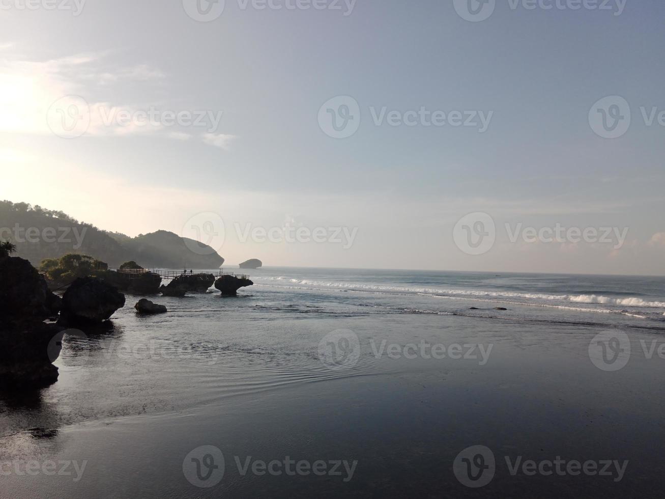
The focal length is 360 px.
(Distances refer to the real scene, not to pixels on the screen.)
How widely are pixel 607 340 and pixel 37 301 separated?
34.4m

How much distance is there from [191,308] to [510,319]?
3561cm

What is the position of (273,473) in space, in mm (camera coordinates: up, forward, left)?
(-5014, 8117, 1312)

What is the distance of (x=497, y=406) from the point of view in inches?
504

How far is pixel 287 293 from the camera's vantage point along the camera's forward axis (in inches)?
2825

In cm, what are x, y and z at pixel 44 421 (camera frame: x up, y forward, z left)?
(-500, 1054, 840)

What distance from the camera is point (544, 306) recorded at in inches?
2018

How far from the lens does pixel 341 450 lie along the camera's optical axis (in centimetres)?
923

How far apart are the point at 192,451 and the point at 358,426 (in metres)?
4.63

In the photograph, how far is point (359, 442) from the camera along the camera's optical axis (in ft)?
31.8

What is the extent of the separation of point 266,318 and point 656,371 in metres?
28.9

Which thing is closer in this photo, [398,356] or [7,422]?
[7,422]

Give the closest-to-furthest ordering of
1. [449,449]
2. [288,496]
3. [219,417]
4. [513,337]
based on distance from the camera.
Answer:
[288,496] < [449,449] < [219,417] < [513,337]

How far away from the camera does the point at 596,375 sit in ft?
56.4

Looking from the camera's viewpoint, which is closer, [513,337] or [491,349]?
[491,349]

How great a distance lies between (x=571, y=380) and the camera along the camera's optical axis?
16203 millimetres

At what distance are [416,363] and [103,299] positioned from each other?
25.1 metres

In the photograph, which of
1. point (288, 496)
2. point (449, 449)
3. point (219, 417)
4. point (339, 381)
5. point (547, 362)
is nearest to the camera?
point (288, 496)

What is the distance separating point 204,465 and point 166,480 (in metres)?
0.91

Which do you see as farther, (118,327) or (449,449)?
(118,327)

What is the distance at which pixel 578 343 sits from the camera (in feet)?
81.9

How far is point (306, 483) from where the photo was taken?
25.4ft

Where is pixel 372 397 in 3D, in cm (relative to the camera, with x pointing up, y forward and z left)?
(-552, 1353, -148)
